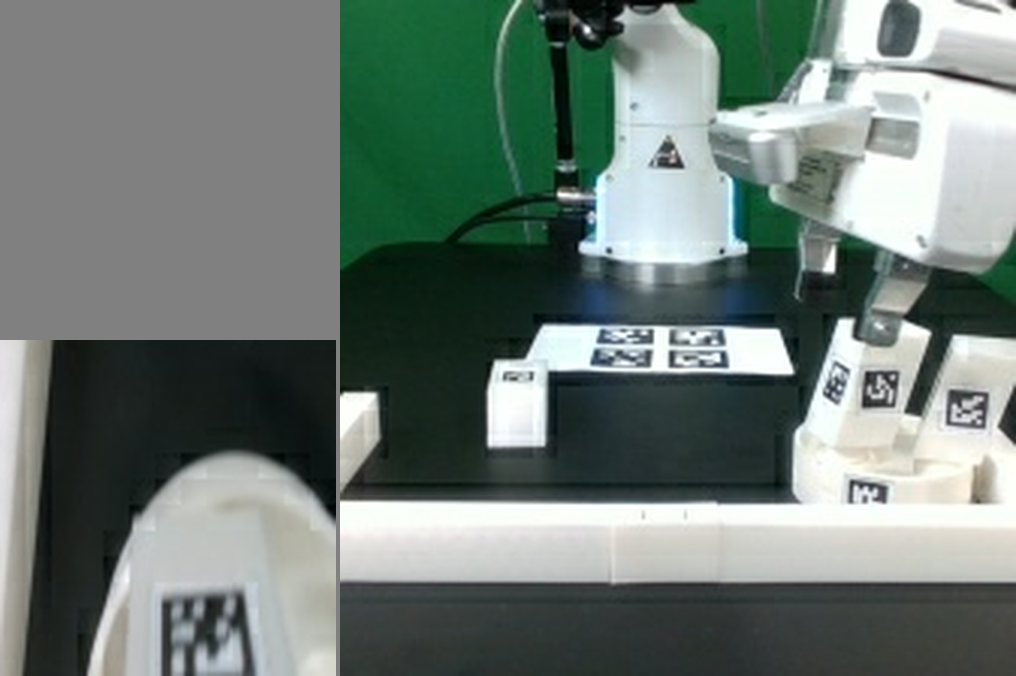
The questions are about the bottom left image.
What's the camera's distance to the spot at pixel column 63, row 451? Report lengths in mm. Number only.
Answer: 182
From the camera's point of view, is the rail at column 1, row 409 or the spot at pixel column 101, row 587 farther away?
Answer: spot at pixel column 101, row 587
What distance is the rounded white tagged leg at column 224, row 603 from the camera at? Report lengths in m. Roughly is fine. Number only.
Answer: 0.12
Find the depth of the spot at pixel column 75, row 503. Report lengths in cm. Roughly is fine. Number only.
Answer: 18
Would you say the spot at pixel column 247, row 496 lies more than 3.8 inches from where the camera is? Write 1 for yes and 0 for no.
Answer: 1
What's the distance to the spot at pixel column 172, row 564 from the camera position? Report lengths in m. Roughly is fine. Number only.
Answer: 0.13
